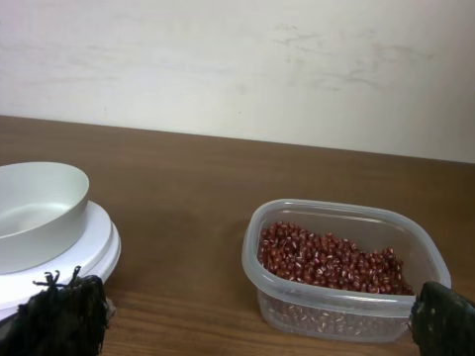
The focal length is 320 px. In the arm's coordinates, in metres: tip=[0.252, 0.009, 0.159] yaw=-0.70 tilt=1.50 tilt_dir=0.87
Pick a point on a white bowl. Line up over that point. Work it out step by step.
White bowl: at (17, 202)
Spot straight below the gripper: below the image
Offset right in the image ≈ -0.240 m
Offset up in the image ≈ 0.197 m
Image right, in the arm's axes = (cos(yaw), sin(yaw)) = (cos(-0.70), sin(-0.70)) = (0.765, -0.644)
Image up, in the arm's axes = (-sin(yaw), cos(yaw)) = (0.644, 0.765)
Move = offset right * image right + offset up * image up = -0.240 * (0.765, -0.644) + 0.197 * (0.644, 0.765) = (-0.057, 0.305) m
Target = tip + move = (0.252, 0.009) + (-0.057, 0.305) = (0.195, 0.314) m
Distance to move = sqrt((-0.057)^2 + 0.305^2) = 0.310 m
Lined up already (within 0.02 m)? 0.310 >= 0.02, so no
